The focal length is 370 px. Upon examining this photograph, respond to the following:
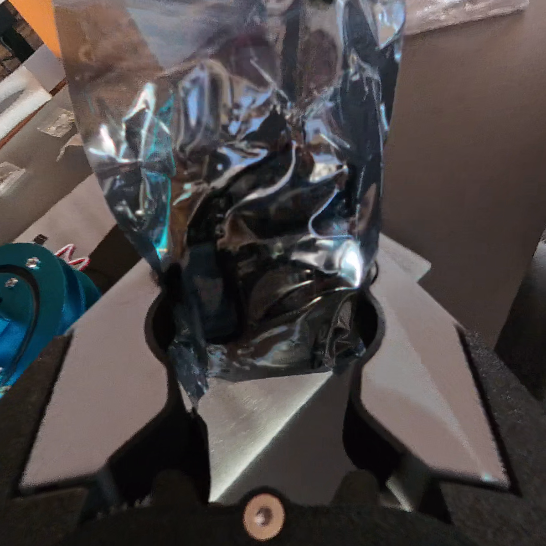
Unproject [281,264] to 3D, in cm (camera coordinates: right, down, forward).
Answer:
(0.3, -0.2, 10.5)

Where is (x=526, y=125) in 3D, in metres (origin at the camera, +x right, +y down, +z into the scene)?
(0.166, -0.096, 0.244)

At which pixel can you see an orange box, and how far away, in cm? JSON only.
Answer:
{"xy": [35, 16], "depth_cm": 49.5}

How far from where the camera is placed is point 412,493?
2.56 inches

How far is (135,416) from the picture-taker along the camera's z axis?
0.225ft

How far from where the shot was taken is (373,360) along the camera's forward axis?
0.082m

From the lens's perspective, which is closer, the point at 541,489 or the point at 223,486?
the point at 541,489

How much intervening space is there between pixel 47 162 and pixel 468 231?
0.432m

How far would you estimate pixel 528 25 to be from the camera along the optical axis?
0.290m

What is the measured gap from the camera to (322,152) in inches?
3.71

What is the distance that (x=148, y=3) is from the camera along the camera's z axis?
0.288ft

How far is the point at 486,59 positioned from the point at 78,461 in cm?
35.6

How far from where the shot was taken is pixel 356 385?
76 millimetres

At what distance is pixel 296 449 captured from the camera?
0.188 metres

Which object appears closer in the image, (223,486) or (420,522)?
(420,522)

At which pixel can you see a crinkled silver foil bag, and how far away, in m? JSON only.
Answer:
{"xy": [248, 149], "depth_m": 0.091}

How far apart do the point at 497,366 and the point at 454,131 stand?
0.751ft

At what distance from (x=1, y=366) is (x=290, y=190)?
0.163 meters
